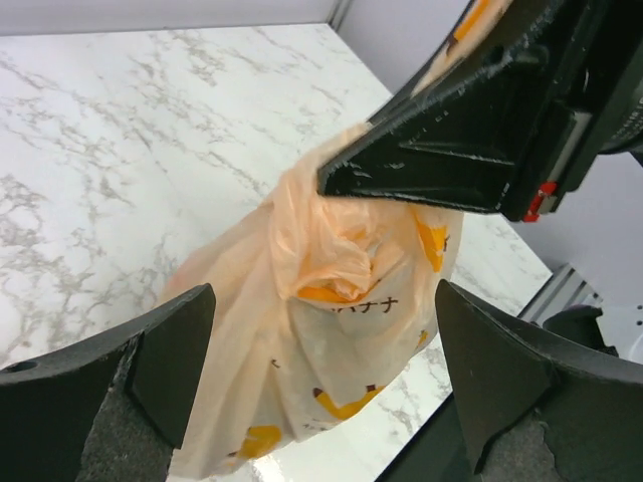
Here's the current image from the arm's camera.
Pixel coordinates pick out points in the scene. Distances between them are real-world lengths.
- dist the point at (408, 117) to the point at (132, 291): 36.0 cm.
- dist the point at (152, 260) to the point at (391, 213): 33.5 cm.
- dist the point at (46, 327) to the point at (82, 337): 3.2 cm.
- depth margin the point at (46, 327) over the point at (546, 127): 21.0 cm.
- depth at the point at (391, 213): 18.3 cm.
